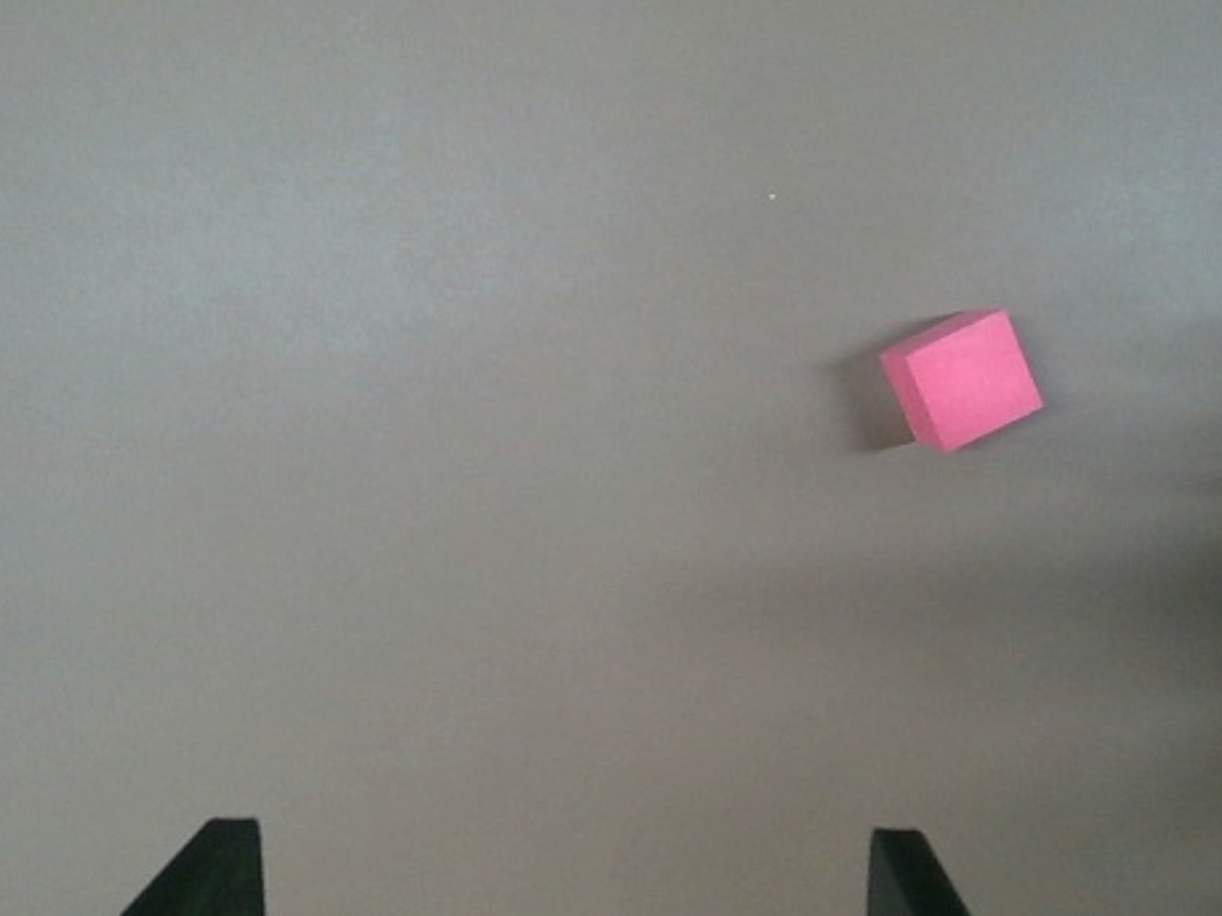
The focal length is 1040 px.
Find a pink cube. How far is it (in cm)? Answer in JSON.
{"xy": [962, 379], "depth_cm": 56.4}
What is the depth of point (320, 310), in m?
0.620
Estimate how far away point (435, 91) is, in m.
0.599
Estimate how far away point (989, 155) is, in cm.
60.2
